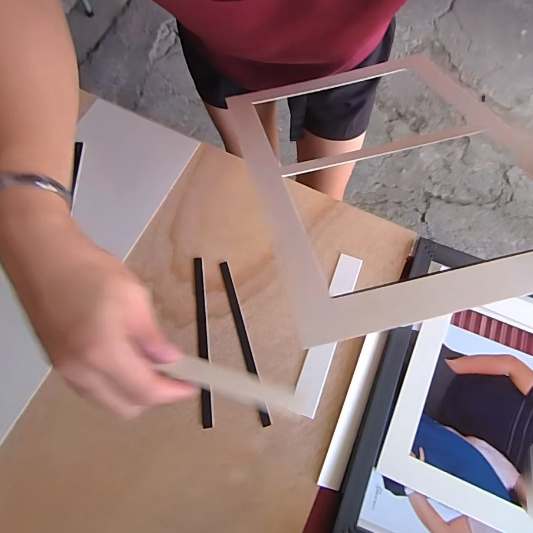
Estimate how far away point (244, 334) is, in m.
0.357
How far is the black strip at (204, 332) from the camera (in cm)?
35.8
